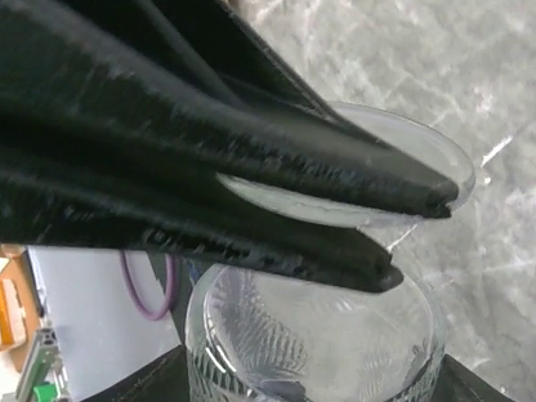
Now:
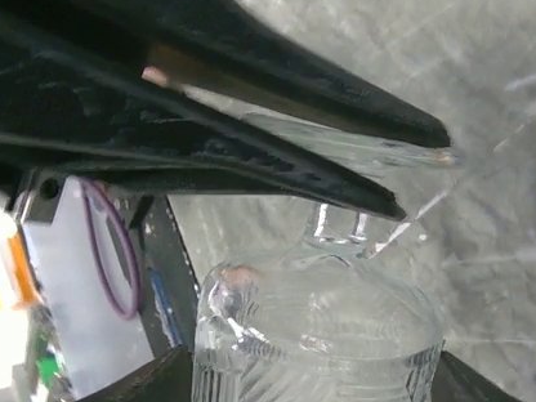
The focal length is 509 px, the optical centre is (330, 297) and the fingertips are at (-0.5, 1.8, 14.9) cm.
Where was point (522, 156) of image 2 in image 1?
out of view
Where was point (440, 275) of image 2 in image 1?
[504, 210]
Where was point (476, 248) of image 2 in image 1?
out of view
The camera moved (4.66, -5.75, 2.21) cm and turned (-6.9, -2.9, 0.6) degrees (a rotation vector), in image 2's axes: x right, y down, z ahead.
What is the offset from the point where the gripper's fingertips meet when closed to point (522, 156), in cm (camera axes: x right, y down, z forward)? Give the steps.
Same point in image 1: out of view, so can't triangulate
Estimated depth: about 16.0 cm
Right of the camera = (x - centre x) * depth / focal length = (522 - 330) * 16.0 / 509 = 6.0 cm
Down from the camera = (y - centre y) * depth / focal length = (156 - 297) * 16.0 / 509 = -4.4 cm
Offset = (right, down, depth) - fingertips = (6.0, -4.4, 16.0) - (-0.5, 1.8, 14.9) = (6.5, -6.2, 1.1) cm
Between the fingers? no
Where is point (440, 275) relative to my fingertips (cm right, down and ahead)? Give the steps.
Same point in image 1: (504, 210)
Lens distortion: small
With the camera's turn undone = (504, 210) rotated by (6.9, 2.9, -0.6) degrees = (538, 141)
Shift in y = 141 - 275 = -134 px
Pixels from centre = 141 - 297 = -156 px
Depth = (focal length * move down - pixels from centre * move ahead) / shift = (509 * (-5.75) - (-156) * 2.21) / (-134) = (-2926.75 - (-344.76)) / (-134) = -2581.99 / (-134) = 19.3 cm
Right of the camera = (x - centre x) * depth / focal length = (440 - 330) * 19.3 / 509 = 4.2 cm
Down from the camera = (y - centre y) * depth / focal length = (275 - 297) * 19.3 / 509 = -0.8 cm
Offset = (right, down, depth) - fingertips = (4.2, -0.8, 19.3) - (-0.5, 1.8, 14.9) = (4.7, -2.6, 4.4) cm
Between the fingers? no
